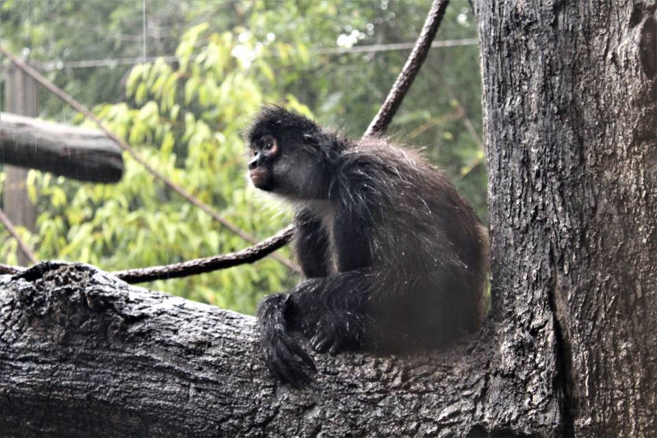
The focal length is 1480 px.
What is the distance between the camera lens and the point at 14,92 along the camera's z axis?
1132cm

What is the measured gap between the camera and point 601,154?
3.66 m

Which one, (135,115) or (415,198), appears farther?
(135,115)

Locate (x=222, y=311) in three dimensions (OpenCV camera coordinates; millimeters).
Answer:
(-324, 282, 4500)

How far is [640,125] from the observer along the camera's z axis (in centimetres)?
359

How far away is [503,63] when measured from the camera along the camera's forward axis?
4047 millimetres

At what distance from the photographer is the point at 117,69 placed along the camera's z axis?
51.3 ft

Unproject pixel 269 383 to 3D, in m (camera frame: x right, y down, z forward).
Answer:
(-0.16, 0.45, 4.07)

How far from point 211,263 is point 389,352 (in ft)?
5.00

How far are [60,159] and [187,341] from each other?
118 inches

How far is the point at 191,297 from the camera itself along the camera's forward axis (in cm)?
1115

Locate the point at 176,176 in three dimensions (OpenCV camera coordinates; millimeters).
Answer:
(-1171, -324, 11375)

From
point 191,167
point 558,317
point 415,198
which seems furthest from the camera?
point 191,167

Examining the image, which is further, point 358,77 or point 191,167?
point 358,77

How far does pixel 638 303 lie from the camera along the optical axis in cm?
355

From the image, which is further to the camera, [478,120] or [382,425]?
[478,120]

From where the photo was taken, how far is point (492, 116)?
4145mm

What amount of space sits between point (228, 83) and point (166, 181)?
160 cm

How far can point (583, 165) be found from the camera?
3.71 m

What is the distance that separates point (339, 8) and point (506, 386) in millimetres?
10614

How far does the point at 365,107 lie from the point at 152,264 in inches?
125

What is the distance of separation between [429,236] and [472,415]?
1.34m

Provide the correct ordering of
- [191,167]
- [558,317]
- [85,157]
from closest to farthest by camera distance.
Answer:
[558,317] → [85,157] → [191,167]
